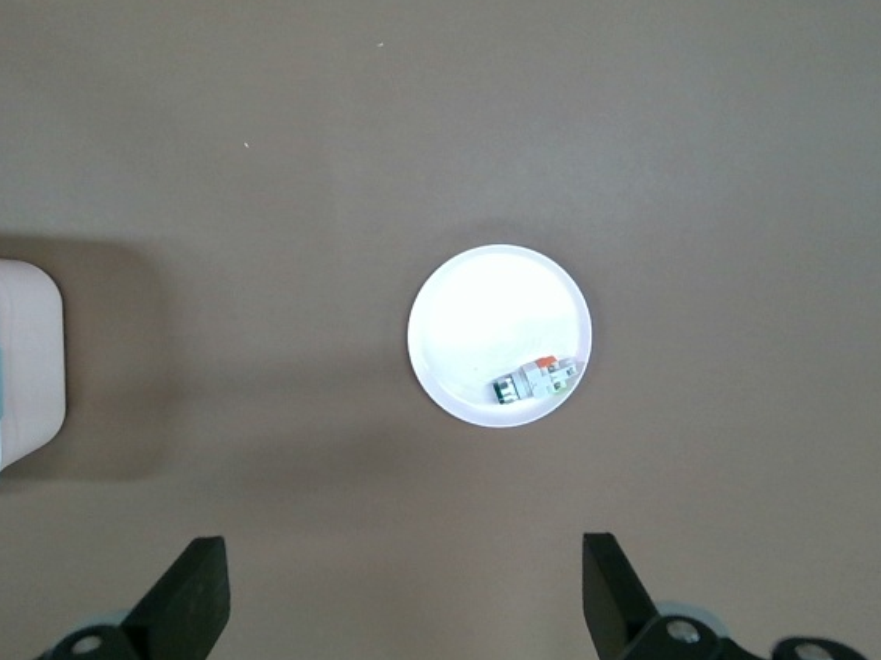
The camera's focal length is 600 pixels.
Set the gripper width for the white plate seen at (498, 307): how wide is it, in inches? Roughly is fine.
around 7 in

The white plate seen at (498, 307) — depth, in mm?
around 616 mm

